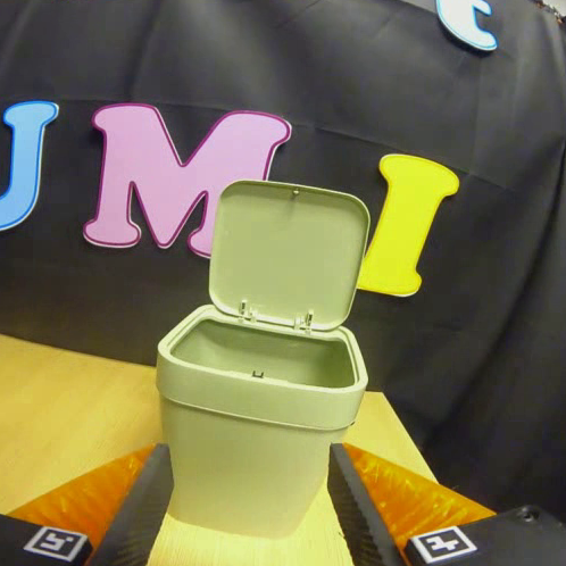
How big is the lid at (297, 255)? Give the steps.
True span ≈ 19.1 cm
Edge pixels: (213, 242), (360, 266)
Apparent span = √((360 - 213)² + (266 - 242)²) = 149 px
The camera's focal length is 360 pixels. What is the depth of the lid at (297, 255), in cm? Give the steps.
Distance = focal length · true span / apparent span = 360 · 19.1 / 149 = 46.1 cm
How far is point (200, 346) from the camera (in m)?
0.495
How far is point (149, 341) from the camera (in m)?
0.762
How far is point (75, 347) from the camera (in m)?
0.800
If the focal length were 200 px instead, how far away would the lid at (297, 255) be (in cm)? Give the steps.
Distance = focal length · true span / apparent span = 200 · 19.1 / 149 = 25.6 cm
